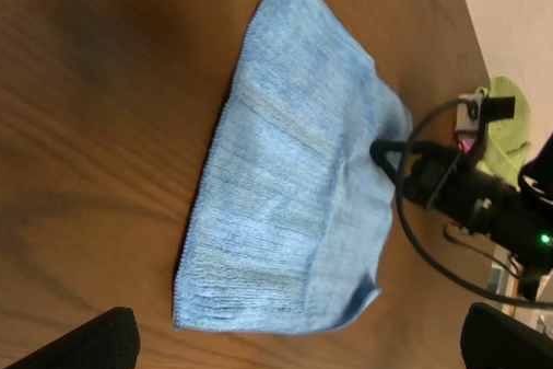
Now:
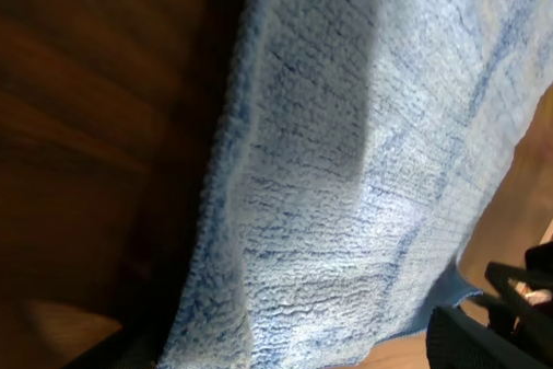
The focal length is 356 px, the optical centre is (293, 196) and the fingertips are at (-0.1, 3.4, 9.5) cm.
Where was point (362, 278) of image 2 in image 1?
[284, 276]
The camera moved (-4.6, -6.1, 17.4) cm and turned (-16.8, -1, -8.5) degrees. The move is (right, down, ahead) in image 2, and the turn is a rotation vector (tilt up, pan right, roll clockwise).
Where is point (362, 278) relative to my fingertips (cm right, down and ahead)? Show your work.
Match in image 1: (284, 276)
Lens distortion: small
With the camera's turn undone = (284, 276) rotated by (16.8, 1, 8.5) degrees = (287, 169)
Shift in y = 169 - 278 = -109 px
Pixels from centre = 169 - 196 = -27 px
Depth = (focal length * move down - pixels from centre * move ahead) / shift = (356 * (-6.1) - (-27) * 17.4) / (-109) = (-2171.6 - (-469.8)) / (-109) = -1701.8 / (-109) = 15.6 cm
Right of the camera = (x - centre x) * depth / focal length = (362 - 293) * 15.6 / 356 = 3.0 cm
Down from the camera = (y - centre y) * depth / focal length = (278 - 196) * 15.6 / 356 = 3.6 cm
Offset = (right, down, depth) - fingertips = (3.0, 3.6, 15.6) - (-0.1, 3.4, 9.5) = (3.1, 0.2, 6.1) cm
Would the fingertips close on that exact spot? no
